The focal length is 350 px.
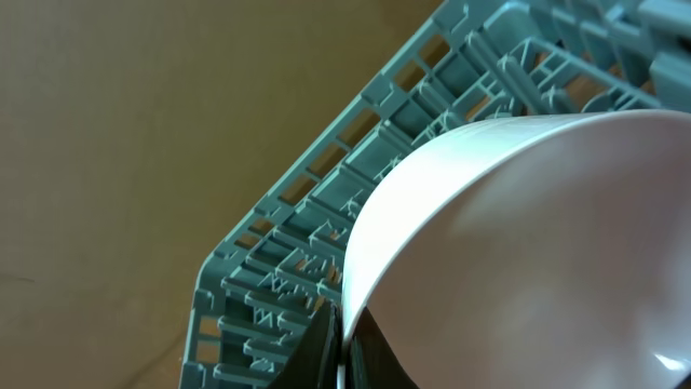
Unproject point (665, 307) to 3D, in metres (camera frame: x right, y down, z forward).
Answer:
(0.120, 0.043, 0.129)

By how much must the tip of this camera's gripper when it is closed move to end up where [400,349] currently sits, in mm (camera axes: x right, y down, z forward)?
(22, 25, 39)

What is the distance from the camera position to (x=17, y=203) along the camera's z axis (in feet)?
1.434

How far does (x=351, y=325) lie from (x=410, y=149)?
337 mm

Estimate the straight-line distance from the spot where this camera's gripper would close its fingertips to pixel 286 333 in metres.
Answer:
0.362

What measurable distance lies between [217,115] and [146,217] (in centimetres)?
19.3

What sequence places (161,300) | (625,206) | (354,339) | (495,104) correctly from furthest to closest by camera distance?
(161,300)
(495,104)
(625,206)
(354,339)

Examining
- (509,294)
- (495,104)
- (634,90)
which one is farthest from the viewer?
(495,104)

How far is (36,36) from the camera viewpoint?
0.331m

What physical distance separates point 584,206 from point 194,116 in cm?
39.3

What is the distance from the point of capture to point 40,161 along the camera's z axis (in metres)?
0.408

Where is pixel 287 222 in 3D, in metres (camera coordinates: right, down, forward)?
(-0.070, 0.037, 0.452)

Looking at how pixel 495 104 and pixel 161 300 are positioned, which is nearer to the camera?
pixel 495 104

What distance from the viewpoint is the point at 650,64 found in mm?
220

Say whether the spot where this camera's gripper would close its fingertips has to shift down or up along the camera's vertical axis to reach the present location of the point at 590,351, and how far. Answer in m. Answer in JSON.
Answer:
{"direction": "down", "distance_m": 0.030}

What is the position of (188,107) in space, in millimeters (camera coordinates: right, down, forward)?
(-176, -98, 400)

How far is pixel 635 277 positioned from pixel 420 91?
26.9cm

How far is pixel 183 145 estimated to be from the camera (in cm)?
42.7

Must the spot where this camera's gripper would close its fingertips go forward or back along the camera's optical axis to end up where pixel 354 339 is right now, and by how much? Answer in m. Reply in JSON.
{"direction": "back", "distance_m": 0.023}

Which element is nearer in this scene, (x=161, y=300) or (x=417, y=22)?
(x=417, y=22)

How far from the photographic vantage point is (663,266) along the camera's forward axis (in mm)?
127

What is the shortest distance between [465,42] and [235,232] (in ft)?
1.133

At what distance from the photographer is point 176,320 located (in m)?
0.645

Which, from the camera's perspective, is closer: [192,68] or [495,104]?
[495,104]

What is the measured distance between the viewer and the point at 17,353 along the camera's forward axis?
62.8cm

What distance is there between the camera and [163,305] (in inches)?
24.03
